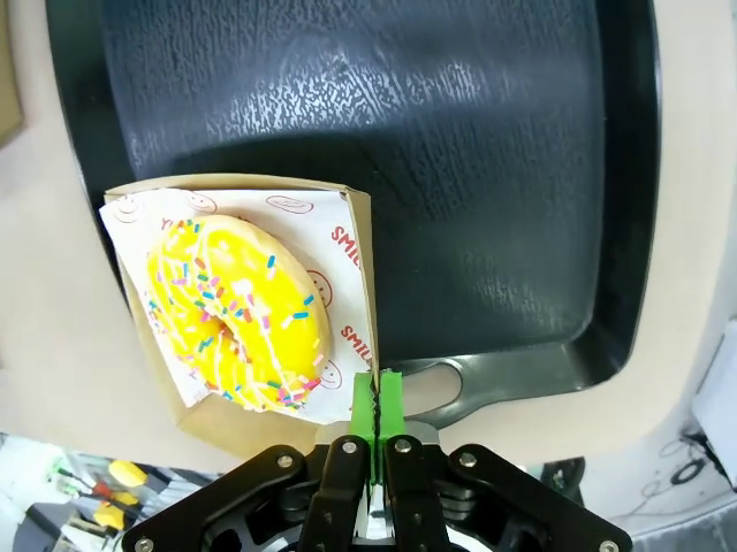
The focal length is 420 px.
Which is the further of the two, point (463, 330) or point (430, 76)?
point (463, 330)

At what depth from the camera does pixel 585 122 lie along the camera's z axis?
173 mm

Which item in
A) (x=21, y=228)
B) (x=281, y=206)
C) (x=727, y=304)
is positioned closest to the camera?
(x=281, y=206)

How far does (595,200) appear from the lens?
0.629ft

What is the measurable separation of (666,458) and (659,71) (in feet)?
7.182

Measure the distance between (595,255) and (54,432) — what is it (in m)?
0.536

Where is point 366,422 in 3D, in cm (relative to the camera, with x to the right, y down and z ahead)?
(-0.1, 4.0, 12.0)

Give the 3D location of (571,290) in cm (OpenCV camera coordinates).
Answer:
(11.4, 0.3, 21.8)

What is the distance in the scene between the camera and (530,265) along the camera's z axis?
0.212 m

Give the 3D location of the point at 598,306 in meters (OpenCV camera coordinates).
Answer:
(0.132, 0.012, 0.219)

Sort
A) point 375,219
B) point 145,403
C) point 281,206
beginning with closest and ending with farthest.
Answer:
point 281,206
point 375,219
point 145,403

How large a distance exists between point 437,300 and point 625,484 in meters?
2.188

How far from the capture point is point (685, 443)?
152.0 cm

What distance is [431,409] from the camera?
23.6cm

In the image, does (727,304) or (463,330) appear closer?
(463,330)

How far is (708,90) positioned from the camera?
0.156 meters

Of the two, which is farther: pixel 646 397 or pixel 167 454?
pixel 167 454

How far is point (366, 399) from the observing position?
5.13 inches

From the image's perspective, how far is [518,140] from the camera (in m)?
0.181

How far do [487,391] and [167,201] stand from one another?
195 millimetres

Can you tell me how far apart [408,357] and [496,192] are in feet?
0.362

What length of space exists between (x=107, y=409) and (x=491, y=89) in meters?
0.385

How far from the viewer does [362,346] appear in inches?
6.49
